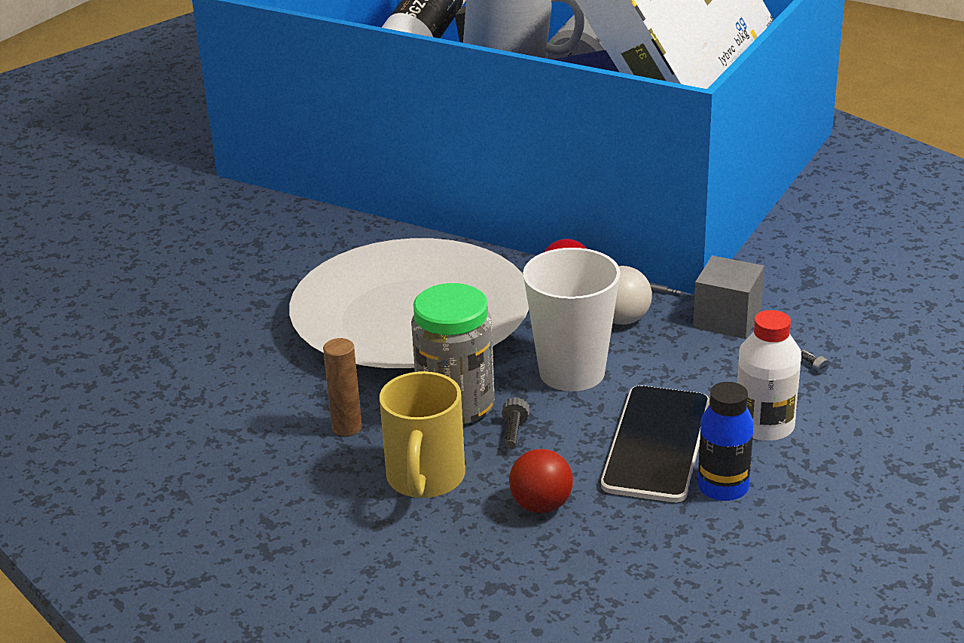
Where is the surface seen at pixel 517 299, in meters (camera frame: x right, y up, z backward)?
(0.034, 0.022, -1.540)

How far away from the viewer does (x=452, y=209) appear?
1671 mm

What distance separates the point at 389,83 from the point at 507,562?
1.930 ft

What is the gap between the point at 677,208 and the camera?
5.019 feet

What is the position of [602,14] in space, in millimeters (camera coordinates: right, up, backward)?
(118, 299, -1535)

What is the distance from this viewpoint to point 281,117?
1.725 m

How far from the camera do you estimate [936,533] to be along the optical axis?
4.140 ft

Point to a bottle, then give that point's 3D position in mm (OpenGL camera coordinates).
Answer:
(725,443), at (197, -99, -1273)

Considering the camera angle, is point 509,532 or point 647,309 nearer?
point 509,532

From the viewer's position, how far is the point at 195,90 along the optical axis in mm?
2019

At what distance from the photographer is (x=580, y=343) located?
1405 mm

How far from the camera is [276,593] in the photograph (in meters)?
1.231

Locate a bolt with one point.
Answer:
[514, 419]

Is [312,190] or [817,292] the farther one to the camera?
[312,190]

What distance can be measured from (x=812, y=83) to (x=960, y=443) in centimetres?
52.9

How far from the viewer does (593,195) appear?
157.1cm

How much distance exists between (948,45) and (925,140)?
488mm

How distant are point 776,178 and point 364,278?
18.12 inches

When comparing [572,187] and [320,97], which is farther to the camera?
[320,97]
